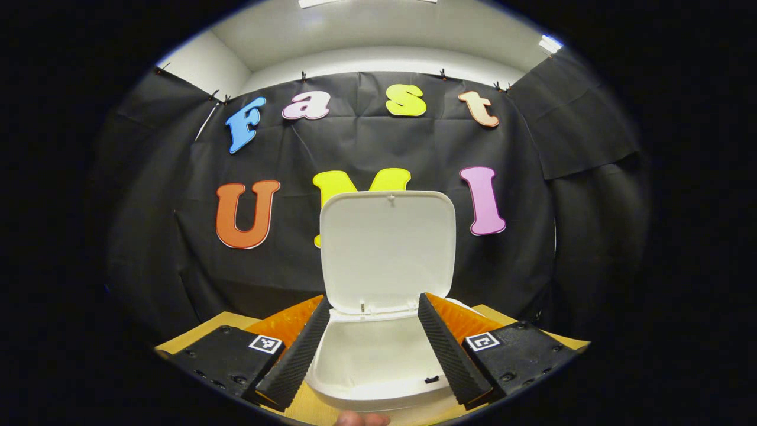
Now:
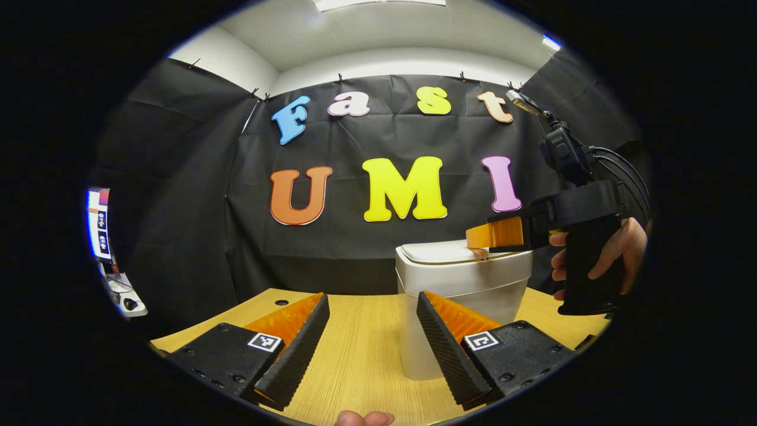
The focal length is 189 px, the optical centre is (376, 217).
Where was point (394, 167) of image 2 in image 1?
[351, 181]
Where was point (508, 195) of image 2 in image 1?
[491, 214]
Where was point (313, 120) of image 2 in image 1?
[266, 125]
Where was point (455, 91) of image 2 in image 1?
[432, 90]
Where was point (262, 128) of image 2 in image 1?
[216, 135]
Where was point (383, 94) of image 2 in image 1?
[347, 93]
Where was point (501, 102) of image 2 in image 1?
[486, 103]
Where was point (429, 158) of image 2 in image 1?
[395, 169]
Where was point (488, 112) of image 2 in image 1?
[470, 114]
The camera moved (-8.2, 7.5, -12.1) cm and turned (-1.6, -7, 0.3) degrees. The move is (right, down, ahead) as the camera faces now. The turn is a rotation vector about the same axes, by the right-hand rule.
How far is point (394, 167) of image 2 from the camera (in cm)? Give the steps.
Same point in image 1: (351, 181)
Lens distortion: too large to triangulate
Depth by eye ~ 71.3 cm
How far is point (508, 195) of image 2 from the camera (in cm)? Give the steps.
Same point in image 1: (491, 214)
Lens distortion: too large to triangulate
Depth by eye ~ 66.4 cm
